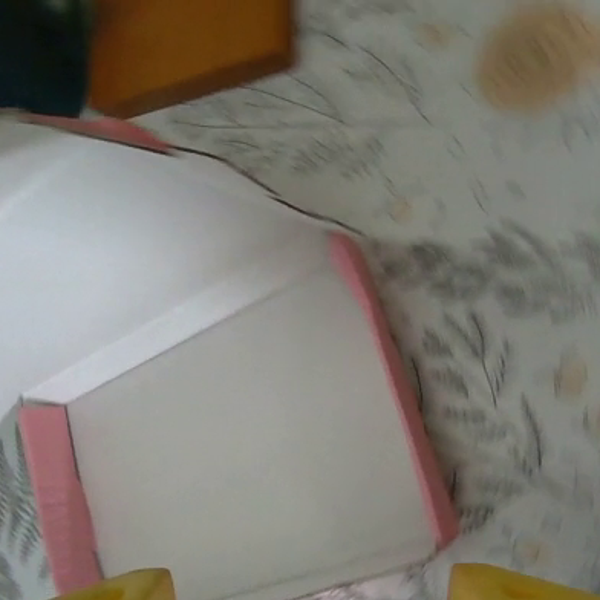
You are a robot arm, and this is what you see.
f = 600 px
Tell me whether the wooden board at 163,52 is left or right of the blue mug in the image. right
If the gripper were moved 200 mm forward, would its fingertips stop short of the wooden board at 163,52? Yes.
